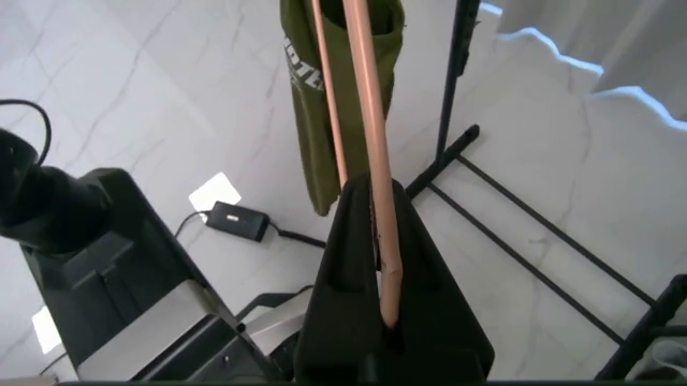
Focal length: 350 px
For my depth test, please say which of the surface at (543, 245) and the surface at (175, 208) is the farther object.
Answer:
surface at (175, 208)
please estimate depth for the surface at (519, 317)
Give it in centimeters. Leave out the unit.
Answer:
98.0
If you measured from the camera, would the surface at (195, 80) or the surface at (627, 45) be closer?
Answer:
surface at (627, 45)
